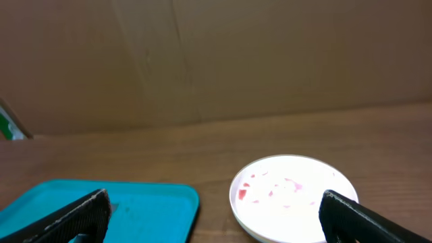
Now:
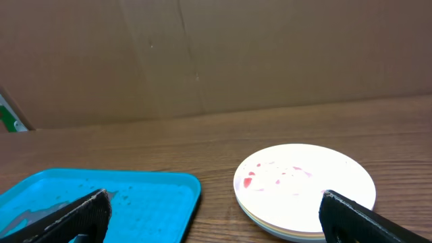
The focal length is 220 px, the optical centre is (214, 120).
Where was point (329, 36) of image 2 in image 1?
[320, 49]
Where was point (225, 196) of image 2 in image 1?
[221, 208]
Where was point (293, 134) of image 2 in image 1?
[286, 144]
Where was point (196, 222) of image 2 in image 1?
[195, 233]
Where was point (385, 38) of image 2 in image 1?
[372, 51]
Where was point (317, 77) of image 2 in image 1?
[309, 88]
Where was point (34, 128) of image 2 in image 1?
[31, 134]
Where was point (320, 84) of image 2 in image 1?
[312, 94]
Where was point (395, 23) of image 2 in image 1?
[381, 37]
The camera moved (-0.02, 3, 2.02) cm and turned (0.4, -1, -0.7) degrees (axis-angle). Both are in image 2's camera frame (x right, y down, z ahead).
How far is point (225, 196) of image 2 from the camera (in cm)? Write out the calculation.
Match in image 1: (221, 208)
Lens distortion: small
Corrected for the turn = (221, 208) rotated by (-0.4, 1, 0.7) degrees = (224, 210)
Disparity in y = 210 - 196 = 14 px
Pixels from centre = 210 - 120 = 90 px
Depth = (focal length * move down - pixels from centre * move ahead) / disparity = (220 * 3 - 90 * 2.02) / 14 = (660 - 181.8) / 14 = 478.2 / 14 = 34.2 cm
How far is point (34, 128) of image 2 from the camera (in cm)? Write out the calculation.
Match in image 1: (31, 134)
Lens distortion: small
Corrected for the turn = (31, 134) rotated by (-0.4, 1, 0.7) degrees = (37, 133)
Disparity in y = 133 - 128 = 5 px, too small to triangulate
Depth: about 84.3 cm
